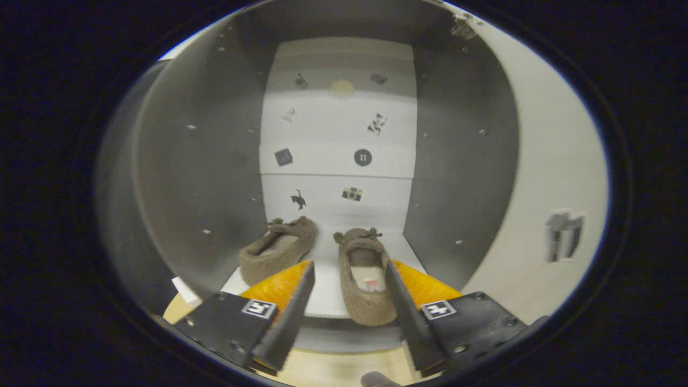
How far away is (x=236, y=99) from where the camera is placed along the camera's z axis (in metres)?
0.210

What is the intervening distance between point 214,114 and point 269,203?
270mm

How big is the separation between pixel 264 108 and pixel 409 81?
1.136 feet

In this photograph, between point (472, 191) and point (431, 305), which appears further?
point (472, 191)

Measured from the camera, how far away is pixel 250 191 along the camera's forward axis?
323 millimetres

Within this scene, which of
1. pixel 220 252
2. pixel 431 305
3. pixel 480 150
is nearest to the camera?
pixel 431 305

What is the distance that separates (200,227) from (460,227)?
34.5cm

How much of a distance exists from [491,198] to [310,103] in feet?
1.246

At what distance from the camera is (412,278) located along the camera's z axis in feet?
0.373

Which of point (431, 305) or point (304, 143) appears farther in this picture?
point (304, 143)

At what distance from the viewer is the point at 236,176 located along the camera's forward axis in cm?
26.7

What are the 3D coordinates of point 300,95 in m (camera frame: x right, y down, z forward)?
(-0.108, -0.266, 0.315)

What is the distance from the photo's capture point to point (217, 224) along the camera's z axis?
0.700 feet

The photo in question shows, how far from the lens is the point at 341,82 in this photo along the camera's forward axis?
0.308 metres

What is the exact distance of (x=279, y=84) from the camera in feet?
0.988

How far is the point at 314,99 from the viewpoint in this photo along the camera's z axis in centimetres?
32.0

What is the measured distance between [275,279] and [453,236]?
21.9cm

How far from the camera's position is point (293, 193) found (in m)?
0.383

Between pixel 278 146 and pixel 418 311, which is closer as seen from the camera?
pixel 418 311

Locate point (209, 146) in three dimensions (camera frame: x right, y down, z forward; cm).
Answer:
(-19.8, -8.8, 18.1)

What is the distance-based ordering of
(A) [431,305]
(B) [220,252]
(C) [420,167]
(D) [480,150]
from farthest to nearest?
(C) [420,167], (B) [220,252], (D) [480,150], (A) [431,305]

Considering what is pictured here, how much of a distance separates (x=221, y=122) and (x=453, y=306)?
34.8 centimetres

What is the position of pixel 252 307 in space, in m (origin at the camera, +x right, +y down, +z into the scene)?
(-0.050, 0.064, 0.065)
